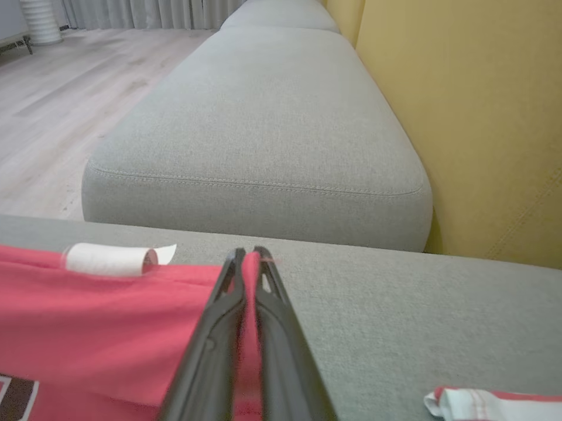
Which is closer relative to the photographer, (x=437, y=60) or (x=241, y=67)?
(x=437, y=60)

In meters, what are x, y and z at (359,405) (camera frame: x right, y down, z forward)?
(0.044, 0.111, 0.159)

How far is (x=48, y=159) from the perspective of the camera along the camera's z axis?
997 mm

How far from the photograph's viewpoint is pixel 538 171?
0.347 m

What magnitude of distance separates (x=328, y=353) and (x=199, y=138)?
36.5cm

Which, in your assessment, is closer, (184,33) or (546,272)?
(546,272)

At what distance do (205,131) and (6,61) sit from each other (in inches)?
108.03

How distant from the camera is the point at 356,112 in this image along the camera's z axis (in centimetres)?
55.3

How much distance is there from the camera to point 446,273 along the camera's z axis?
0.896ft

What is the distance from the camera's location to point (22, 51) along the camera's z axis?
7.354 feet

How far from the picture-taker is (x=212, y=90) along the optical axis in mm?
577

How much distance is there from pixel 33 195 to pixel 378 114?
102.1 cm

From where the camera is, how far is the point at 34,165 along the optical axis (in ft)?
3.152

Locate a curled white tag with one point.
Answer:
[103, 261]

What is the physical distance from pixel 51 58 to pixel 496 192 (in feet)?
9.419

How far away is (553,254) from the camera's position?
366mm

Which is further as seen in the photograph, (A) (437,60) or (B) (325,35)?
(B) (325,35)

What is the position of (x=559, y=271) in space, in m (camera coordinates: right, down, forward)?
(0.283, 0.062, 0.312)
